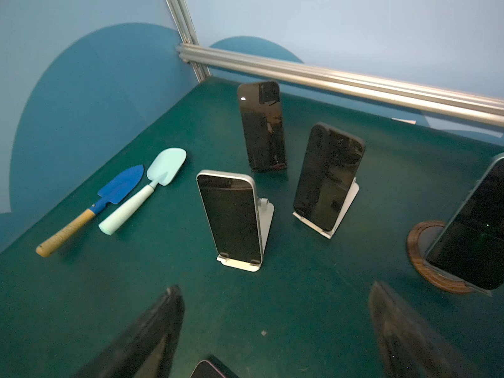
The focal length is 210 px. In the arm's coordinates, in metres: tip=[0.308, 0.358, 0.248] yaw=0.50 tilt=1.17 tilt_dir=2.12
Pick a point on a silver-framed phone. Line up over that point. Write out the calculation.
Silver-framed phone: pixel (502, 155)
Going straight down, the gripper lands at: (293, 341)
Offset right in the picture ≈ 0.199 m
Offset up in the picture ≈ 0.106 m
Picture right, in the arm's axes = (cos(yaw), sin(yaw)) = (cos(0.50), sin(0.50)) = (0.878, 0.479)
Picture up, in the arm's axes = (-sin(yaw), cos(yaw)) = (-0.479, 0.878)
Move = offset right × picture right + offset up × picture up = 0.199 × (0.878, 0.479) + 0.106 × (-0.479, 0.878) = (0.124, 0.188) m
New position = tip + move = (0.308, 0.358) + (0.124, 0.188) = (0.432, 0.546) m
Distance to move = √(0.124² + 0.188²) = 0.225 m
Already lined up (within 0.02 m)? 0.225 ≥ 0.02, so no
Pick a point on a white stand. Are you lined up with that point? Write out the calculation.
White stand: pixel (265, 206)
Going straight down, the gripper lands at: (293, 341)
Offset right in the picture ≈ -0.033 m
Offset up in the picture ≈ 0.173 m
Picture right, in the arm's axes = (cos(yaw), sin(yaw)) = (cos(0.50), sin(0.50)) = (0.878, 0.479)
Picture up, in the arm's axes = (-sin(yaw), cos(yaw)) = (-0.479, 0.878)
Move = offset right × picture right + offset up × picture up = -0.033 × (0.878, 0.479) + 0.173 × (-0.479, 0.878) = (-0.112, 0.136) m
New position = tip + move = (0.308, 0.358) + (-0.112, 0.136) = (0.196, 0.494) m
Distance to move = √((-0.112)² + 0.136²) = 0.176 m
Lined up (within 0.02 m)? 0.176 ≥ 0.02, so no
